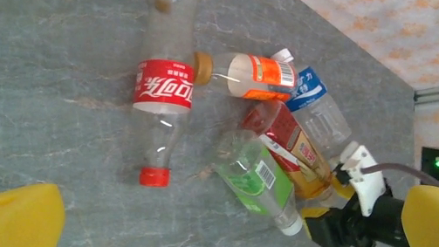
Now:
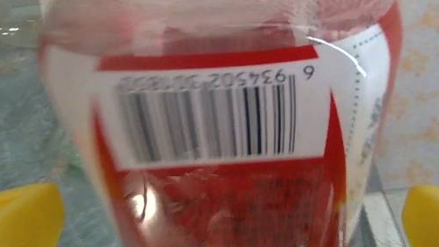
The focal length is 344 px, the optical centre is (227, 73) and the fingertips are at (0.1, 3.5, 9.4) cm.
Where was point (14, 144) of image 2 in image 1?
[188, 145]
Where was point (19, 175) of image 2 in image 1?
[185, 167]
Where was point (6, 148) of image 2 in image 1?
[184, 146]
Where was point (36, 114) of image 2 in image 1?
[204, 131]
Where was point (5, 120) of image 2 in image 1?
[189, 127]
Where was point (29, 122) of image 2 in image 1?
[200, 134]
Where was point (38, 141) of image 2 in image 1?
[200, 149]
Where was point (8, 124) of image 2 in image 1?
[189, 130]
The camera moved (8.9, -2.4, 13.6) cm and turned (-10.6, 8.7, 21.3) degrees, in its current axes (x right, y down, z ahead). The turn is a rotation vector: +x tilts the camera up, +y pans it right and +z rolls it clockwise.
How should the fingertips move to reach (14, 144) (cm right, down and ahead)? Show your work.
Match in image 1: (188, 145)
Lens distortion: small
Corrected for the turn = (188, 145) rotated by (10.6, -8.7, -21.3) degrees = (154, 101)
Disparity in x = 154 - 14 = 140 px
Pixels from centre = 154 - 227 = -73 px
Depth = (focal length * move right - pixels from centre * move ahead) / disparity = (344 * 8.9 - (-73) * 13.6) / 140 = (3061.6 - (-992.8)) / 140 = 4054.4 / 140 = 29.0 cm
Right of the camera ≈ -18.2 cm
Down from the camera ≈ 6.0 cm
From the fingertips = (right, down, depth) - fingertips = (-18.2, 6.0, 29.0) - (0.1, 3.5, 9.4) = (-18.3, 2.5, 19.6) cm
Between the fingers? no
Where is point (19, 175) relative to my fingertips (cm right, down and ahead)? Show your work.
Match in image 1: (185, 167)
Lens distortion: small
Corrected for the turn = (185, 167) rotated by (10.6, -8.7, -21.3) degrees = (160, 122)
Disparity in x = 160 - 19 = 141 px
Pixels from centre = 160 - 227 = -67 px
Depth = (focal length * move right - pixels from centre * move ahead) / disparity = (344 * 8.9 - (-67) * 13.6) / 141 = (3061.6 - (-911.2)) / 141 = 3972.8 / 141 = 28.2 cm
Right of the camera ≈ -17.3 cm
Down from the camera ≈ 8.5 cm
From the fingertips = (right, down, depth) - fingertips = (-17.3, 8.5, 28.2) - (0.1, 3.5, 9.4) = (-17.4, 5.0, 18.8) cm
Between the fingers? no
